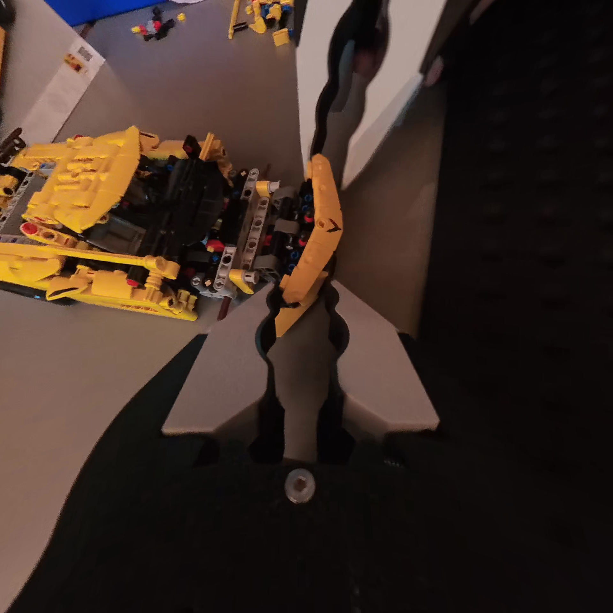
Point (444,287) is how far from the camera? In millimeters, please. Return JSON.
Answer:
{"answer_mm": 133}
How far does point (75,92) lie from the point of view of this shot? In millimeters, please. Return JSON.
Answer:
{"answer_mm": 319}
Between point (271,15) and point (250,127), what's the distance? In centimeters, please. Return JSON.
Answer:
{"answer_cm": 15.4}
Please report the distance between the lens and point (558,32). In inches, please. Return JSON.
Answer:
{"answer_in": 6.3}
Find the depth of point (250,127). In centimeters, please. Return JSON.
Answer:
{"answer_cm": 22.9}
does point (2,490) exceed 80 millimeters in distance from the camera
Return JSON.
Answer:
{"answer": true}
